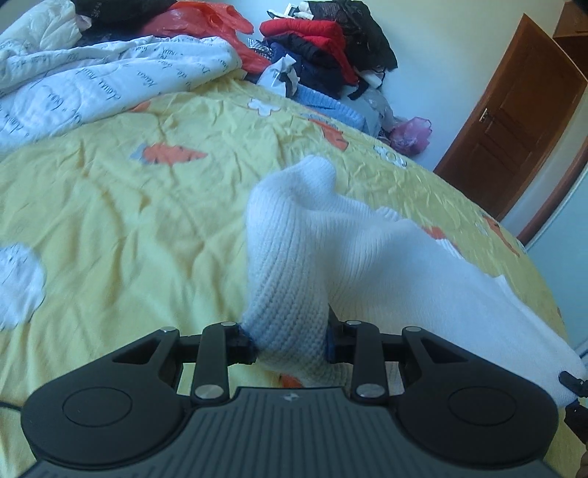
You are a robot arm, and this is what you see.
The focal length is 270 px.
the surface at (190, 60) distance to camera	0.43 m.
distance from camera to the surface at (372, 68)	1.59 m.
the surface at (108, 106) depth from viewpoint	0.28 m.
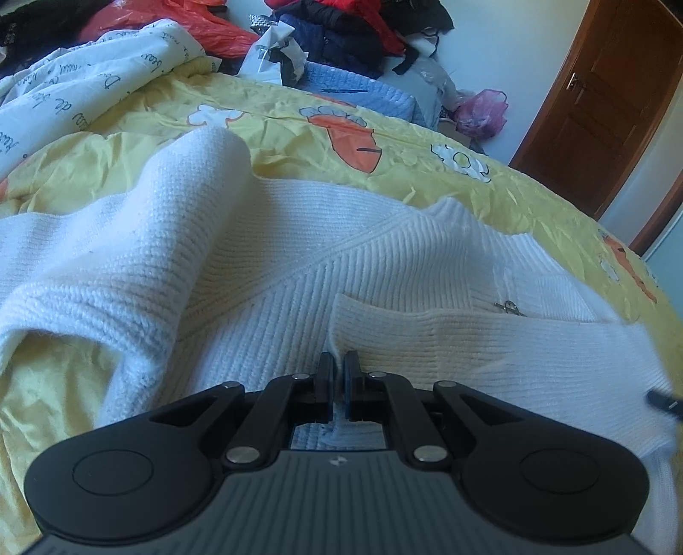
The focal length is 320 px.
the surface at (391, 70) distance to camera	1.33 m.
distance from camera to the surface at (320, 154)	0.30 m.
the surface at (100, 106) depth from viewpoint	0.23 m.
